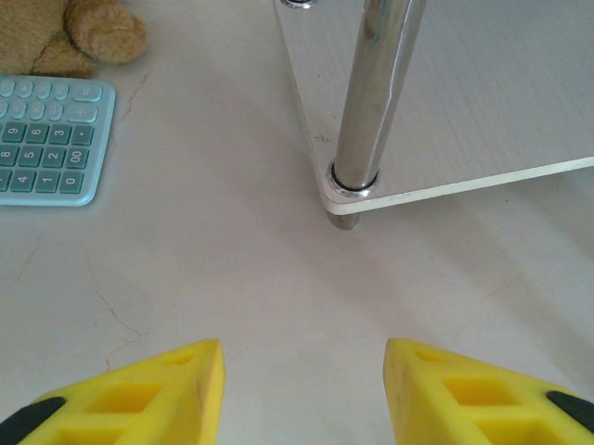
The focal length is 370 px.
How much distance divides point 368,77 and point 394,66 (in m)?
0.01

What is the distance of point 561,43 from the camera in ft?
0.83

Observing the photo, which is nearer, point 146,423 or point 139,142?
point 146,423

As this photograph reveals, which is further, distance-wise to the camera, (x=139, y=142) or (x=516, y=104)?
(x=139, y=142)

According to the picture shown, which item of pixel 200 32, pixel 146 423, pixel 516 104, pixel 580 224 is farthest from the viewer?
pixel 200 32

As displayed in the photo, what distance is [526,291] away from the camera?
0.830ft

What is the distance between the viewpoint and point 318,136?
228mm

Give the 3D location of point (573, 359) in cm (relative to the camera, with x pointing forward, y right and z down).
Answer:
(23.6, 18.0, 9.0)

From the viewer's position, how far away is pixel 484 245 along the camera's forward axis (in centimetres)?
26.6

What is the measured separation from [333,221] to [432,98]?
0.351 ft

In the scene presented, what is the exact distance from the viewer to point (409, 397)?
74 millimetres

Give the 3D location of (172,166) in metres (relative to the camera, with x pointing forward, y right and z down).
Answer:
(0.296, -0.102, -0.045)

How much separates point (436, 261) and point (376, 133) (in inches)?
5.15

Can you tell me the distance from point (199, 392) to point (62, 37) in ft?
1.17

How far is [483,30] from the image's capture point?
0.26 m

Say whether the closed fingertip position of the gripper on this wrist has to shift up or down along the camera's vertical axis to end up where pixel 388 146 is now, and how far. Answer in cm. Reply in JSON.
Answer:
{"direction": "up", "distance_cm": 8.1}

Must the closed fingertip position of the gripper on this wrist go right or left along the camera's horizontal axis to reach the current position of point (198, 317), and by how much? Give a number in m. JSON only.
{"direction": "left", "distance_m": 0.070}

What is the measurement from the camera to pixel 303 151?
0.30 meters

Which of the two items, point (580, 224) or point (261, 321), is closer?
point (261, 321)

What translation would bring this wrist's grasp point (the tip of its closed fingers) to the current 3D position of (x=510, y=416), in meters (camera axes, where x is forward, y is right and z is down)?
(-0.036, 0.032, -0.004)

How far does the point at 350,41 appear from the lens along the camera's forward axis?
0.26 meters

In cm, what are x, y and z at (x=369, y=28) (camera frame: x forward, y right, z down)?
(12.9, 2.6, -6.9)

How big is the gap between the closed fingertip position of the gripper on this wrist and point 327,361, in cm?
15.7

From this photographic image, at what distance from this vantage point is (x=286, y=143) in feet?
0.99

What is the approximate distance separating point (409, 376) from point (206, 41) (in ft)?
1.18

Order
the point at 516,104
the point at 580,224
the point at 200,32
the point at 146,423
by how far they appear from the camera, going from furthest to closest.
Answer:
the point at 200,32, the point at 580,224, the point at 516,104, the point at 146,423

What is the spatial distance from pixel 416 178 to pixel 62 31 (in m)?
0.32
